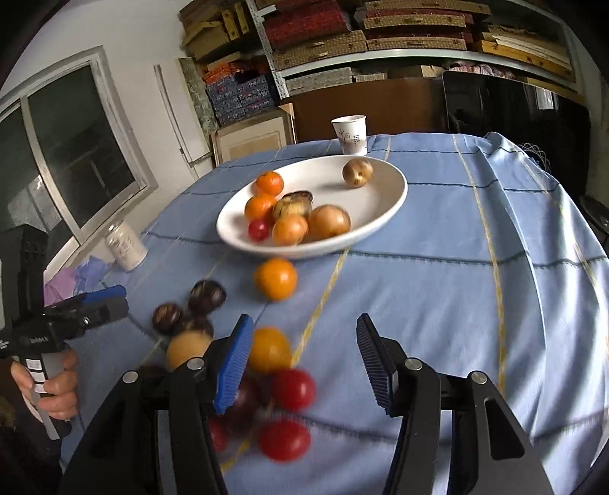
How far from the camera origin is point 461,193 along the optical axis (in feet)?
0.880

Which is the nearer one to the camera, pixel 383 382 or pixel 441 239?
pixel 383 382

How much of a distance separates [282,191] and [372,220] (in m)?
0.175

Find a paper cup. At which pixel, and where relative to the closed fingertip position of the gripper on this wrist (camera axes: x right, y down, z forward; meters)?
[350,134], offset (0.089, -0.288, 0.288)

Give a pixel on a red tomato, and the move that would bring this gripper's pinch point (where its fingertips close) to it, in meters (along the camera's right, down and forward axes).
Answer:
[293, 389], offset (-0.009, 0.043, -0.001)

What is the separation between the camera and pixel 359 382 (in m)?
0.143

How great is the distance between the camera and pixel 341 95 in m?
1.034

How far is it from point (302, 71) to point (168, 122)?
2.991 feet

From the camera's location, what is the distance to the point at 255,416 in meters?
0.139

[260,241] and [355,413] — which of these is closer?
[355,413]

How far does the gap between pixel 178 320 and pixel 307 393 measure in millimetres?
167

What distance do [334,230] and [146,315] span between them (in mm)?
262

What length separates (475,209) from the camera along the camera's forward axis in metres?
0.237

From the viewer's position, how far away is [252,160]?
2.114 ft

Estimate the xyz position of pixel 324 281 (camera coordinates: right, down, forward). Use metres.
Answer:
(0.017, 0.020, 0.221)

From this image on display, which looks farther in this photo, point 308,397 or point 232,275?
point 232,275

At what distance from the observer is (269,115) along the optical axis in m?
1.226

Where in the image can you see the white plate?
[385,213]

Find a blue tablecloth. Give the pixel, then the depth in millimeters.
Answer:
[457,289], 171 millimeters

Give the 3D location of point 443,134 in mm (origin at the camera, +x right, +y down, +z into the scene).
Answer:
(331, -301, 433)

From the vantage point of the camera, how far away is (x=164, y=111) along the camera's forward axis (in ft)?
3.579
